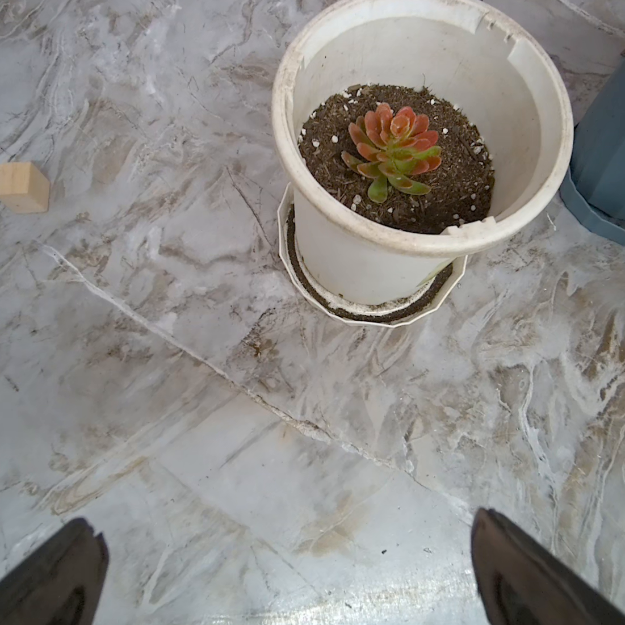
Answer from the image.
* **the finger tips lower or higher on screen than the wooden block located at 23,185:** lower
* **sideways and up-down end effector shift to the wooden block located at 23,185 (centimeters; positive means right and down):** -22, -4
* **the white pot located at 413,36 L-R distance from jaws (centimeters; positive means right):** 8
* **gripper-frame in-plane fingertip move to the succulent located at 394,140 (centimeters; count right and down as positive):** 7, -7
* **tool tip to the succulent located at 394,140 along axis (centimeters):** 20
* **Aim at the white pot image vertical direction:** up
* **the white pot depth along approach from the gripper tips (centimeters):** 23
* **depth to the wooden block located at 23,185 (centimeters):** 32
